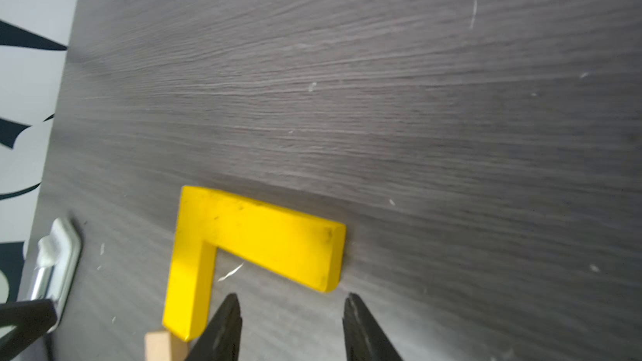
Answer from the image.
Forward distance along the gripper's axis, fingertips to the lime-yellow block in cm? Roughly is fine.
4 centimetres
